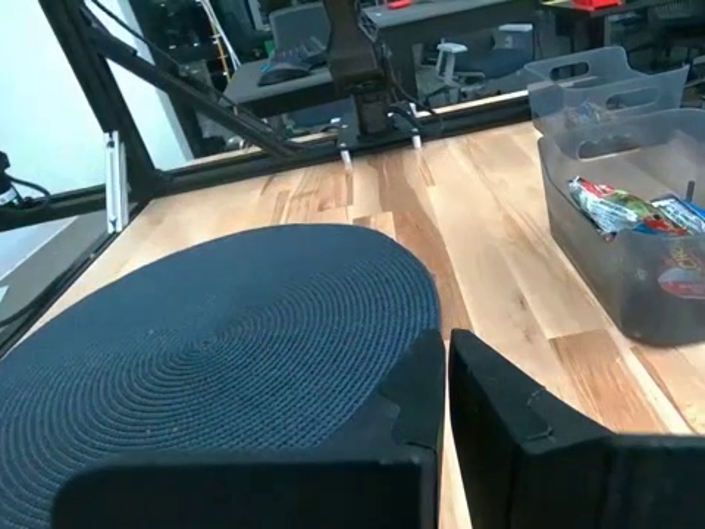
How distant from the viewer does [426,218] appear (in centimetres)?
49.2

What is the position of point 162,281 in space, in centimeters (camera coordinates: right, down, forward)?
(-18.9, 1.7, 49.5)

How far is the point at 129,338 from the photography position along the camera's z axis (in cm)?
41.2

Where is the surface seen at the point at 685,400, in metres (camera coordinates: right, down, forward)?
(0.176, 0.072, 0.234)

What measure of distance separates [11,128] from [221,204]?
2.57 meters

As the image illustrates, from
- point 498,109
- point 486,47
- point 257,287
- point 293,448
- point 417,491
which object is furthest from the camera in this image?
point 486,47

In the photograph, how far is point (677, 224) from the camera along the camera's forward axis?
0.33 metres

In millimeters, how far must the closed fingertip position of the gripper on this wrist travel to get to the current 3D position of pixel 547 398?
41

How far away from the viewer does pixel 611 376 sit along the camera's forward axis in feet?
0.85

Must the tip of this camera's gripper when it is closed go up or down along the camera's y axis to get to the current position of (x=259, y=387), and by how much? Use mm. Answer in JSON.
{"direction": "down", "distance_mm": 62}

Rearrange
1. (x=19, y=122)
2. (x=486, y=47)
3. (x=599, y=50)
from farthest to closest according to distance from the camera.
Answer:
(x=486, y=47) > (x=19, y=122) > (x=599, y=50)

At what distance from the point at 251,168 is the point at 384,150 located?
8.05 inches

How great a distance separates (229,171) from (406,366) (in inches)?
28.16

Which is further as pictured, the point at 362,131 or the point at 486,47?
the point at 486,47

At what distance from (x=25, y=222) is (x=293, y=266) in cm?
56.2

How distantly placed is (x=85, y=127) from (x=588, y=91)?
3.12 m

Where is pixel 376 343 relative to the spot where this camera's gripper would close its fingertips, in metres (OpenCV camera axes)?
(-0.004, 0.036, 0.222)

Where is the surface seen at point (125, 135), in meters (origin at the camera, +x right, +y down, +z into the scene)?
(-0.325, -0.186, 0.717)

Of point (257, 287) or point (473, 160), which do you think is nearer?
point (257, 287)

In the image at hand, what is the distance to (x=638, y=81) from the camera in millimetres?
507

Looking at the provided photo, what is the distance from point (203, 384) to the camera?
0.34m

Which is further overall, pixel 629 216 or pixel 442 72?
pixel 442 72

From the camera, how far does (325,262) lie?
45.0cm

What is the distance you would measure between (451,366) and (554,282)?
0.963 feet

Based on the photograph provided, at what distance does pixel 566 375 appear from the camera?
269 millimetres

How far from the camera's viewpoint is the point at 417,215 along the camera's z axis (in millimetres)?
504

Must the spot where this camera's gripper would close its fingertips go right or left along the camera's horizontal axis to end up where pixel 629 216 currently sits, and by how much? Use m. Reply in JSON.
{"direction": "right", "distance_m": 0.175}
